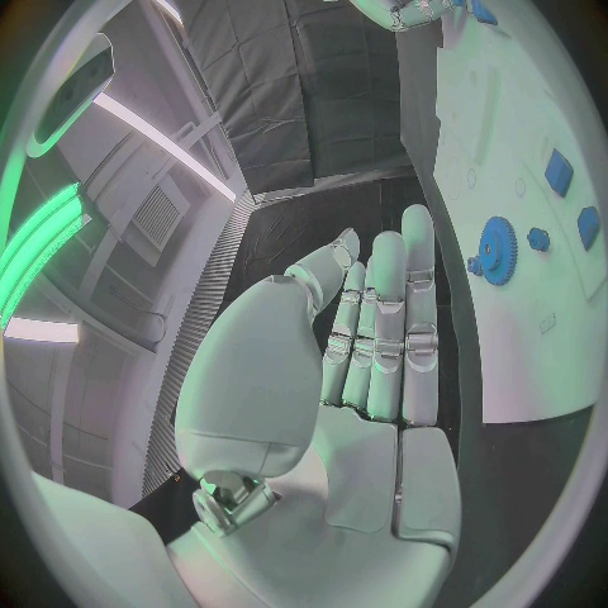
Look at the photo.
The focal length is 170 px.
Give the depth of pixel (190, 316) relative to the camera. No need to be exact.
Maybe 113 centimetres.
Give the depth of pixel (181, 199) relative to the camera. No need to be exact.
Maybe 152 centimetres.
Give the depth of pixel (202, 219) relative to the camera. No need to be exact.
Maybe 172 centimetres.
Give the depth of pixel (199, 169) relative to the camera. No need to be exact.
Maybe 120 centimetres.
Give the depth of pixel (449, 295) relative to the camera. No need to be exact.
Maybe 62 centimetres.
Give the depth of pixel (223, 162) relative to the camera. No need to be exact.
Maybe 218 centimetres.
